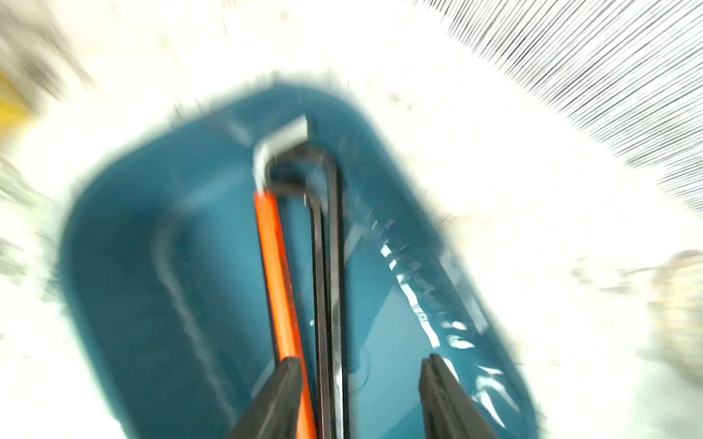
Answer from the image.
**Question:** Say whether the point at (281, 236) is located less than 3 in from the camera that shot this.
**Answer:** no

**Question:** Check whether the distance from the camera to the point at (381, 409) exceeds 3.4 in.
**Answer:** yes

**Question:** is the point at (31, 95) nearer to camera compared to the point at (143, 206)
**Answer:** no

**Question:** How far is the point at (561, 249) from where the picture was taken in inches? A rough figure will do. Tell me briefly.
**Answer:** About 10 in.

**Question:** Can you estimate how far the point at (280, 252) is from the point at (381, 409) in inches? A rough figure will do. Tell me briefly.
**Answer:** About 5 in.

**Question:** the camera and the point at (59, 427) less than 4 in apart?
**Answer:** no

**Question:** I'm wondering how far the point at (561, 249) is from the point at (59, 427). Answer in inches. A rough figure will do. Tell me briefly.
**Answer:** About 15 in apart.

**Question:** What distance separates the point at (143, 206) from the point at (281, 236) in inches? A rough figure will do. Tell me briefly.
**Answer:** Just about 3 in.

